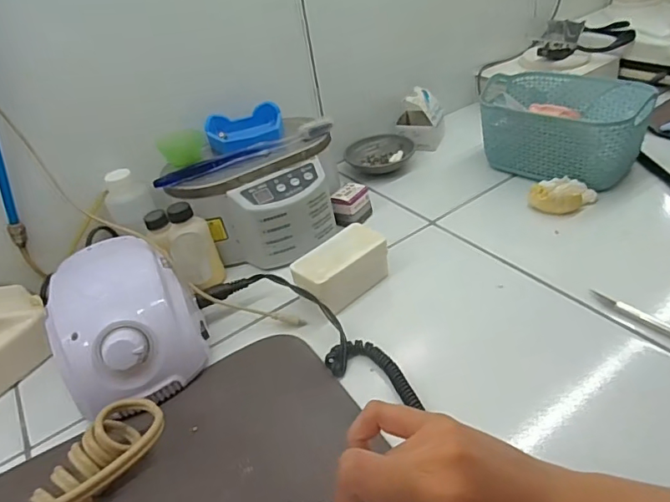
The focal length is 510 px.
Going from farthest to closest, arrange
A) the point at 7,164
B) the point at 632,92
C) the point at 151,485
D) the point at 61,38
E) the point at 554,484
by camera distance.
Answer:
the point at 61,38 > the point at 632,92 > the point at 7,164 > the point at 151,485 > the point at 554,484

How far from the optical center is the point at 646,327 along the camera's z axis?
1.239 feet

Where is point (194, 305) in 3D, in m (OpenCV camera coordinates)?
(-0.117, 0.045, 0.432)

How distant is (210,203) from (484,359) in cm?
51.7

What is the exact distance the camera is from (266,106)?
552mm

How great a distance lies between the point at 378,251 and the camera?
45.2 centimetres

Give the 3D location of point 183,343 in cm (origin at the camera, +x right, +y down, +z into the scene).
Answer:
(-11.5, 7.0, 39.5)

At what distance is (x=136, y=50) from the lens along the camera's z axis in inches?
29.10

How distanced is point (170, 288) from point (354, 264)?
0.15 m

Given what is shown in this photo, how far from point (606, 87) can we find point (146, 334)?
0.54 meters

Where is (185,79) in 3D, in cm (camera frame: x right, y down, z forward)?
(-22.5, -25.9, 77.6)

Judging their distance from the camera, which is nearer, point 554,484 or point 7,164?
point 554,484

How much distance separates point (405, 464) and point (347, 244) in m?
0.25

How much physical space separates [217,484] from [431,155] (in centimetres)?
52.3

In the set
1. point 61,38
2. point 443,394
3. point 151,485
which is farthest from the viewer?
point 443,394

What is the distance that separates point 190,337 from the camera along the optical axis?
1.310 ft

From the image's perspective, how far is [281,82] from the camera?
0.82 metres

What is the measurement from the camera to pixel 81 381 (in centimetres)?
37.8

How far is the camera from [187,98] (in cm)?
77.8

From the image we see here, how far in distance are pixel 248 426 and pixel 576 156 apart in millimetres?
404

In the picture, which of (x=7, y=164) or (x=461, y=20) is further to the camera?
(x=461, y=20)

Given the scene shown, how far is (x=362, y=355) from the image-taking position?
0.40 meters

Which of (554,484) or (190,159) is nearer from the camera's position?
(554,484)
